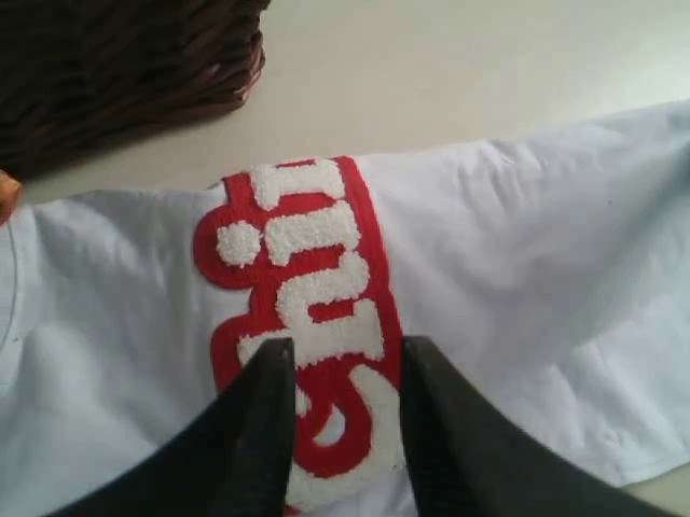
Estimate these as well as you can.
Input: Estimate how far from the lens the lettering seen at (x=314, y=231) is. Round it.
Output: 26 centimetres
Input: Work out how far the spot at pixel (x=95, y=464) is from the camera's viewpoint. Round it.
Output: 22 centimetres
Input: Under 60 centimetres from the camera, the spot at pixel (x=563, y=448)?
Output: yep
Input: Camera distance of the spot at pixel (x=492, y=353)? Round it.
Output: 27 centimetres
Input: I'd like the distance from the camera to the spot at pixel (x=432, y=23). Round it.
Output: 35 centimetres
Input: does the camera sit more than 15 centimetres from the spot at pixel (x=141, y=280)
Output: yep
